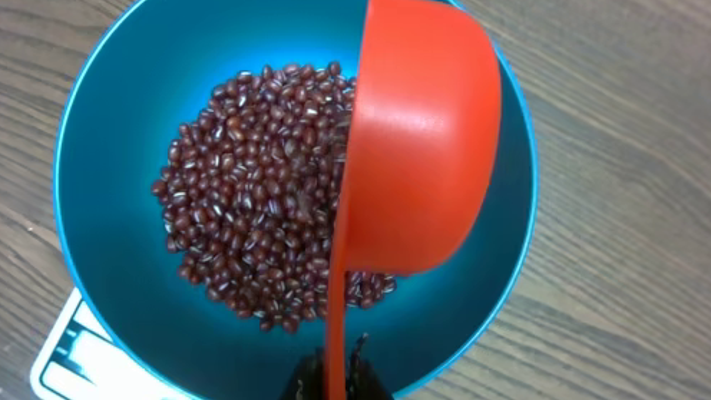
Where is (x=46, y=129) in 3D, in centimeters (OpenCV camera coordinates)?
(-17.3, -3.9, 25.7)

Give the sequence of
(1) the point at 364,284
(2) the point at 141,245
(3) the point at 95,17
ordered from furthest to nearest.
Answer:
(3) the point at 95,17 → (1) the point at 364,284 → (2) the point at 141,245

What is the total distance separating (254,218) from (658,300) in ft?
0.76

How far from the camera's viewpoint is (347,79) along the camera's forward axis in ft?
0.73

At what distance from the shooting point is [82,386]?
0.747 feet

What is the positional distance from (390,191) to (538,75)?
216 mm

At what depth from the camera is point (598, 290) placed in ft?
0.87

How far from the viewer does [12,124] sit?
256mm

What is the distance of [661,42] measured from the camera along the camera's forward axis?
0.932 feet

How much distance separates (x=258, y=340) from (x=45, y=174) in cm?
16.1

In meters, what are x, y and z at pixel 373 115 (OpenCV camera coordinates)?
(0.004, -0.018, 0.098)

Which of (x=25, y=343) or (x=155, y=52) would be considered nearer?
(x=155, y=52)

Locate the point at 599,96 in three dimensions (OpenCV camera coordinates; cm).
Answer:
(14.5, -6.1, 27.8)

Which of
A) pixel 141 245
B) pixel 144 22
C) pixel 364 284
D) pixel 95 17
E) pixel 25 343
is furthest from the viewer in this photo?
pixel 95 17

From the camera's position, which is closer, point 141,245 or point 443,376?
point 141,245

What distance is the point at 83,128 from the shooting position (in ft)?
0.54

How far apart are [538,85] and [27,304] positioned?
31.3 cm

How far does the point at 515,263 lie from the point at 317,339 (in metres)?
0.09

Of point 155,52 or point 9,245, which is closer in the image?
point 155,52

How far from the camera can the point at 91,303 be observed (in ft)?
0.49

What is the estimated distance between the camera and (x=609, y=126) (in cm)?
27.6

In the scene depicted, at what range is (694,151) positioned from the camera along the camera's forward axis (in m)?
0.28

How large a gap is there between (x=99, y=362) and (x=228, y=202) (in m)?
0.11
